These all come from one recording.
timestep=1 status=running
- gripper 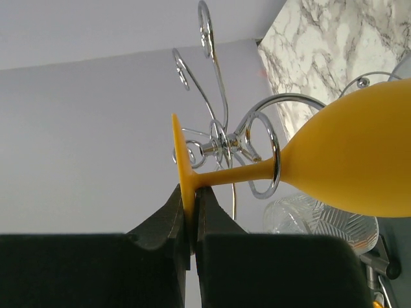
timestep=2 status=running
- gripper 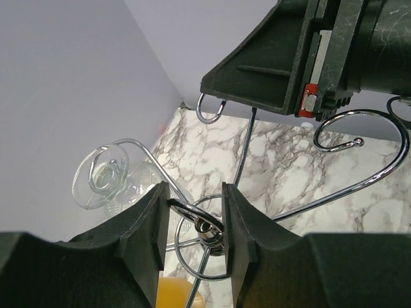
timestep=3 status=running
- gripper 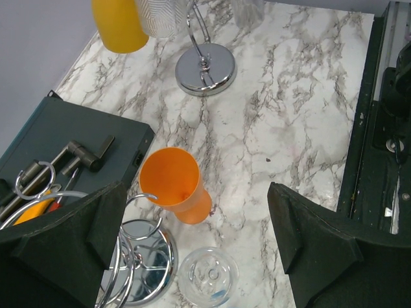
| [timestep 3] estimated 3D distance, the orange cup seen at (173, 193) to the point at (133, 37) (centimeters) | 25.6 |
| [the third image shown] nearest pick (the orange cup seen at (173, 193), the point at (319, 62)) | orange cup seen at (173, 193) |
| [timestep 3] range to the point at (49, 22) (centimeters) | 61.4 |
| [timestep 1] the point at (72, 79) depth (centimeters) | 66.2 |
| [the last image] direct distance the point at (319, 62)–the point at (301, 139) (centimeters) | 20.8 |
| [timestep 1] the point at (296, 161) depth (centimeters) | 13.6 |
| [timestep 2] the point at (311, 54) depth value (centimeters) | 14.5 |
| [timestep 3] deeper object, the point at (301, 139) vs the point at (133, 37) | point at (301, 139) |
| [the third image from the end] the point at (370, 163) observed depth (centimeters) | 11.9 |
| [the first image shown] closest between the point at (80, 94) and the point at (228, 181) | point at (228, 181) |
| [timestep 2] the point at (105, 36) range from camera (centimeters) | 52.7 |
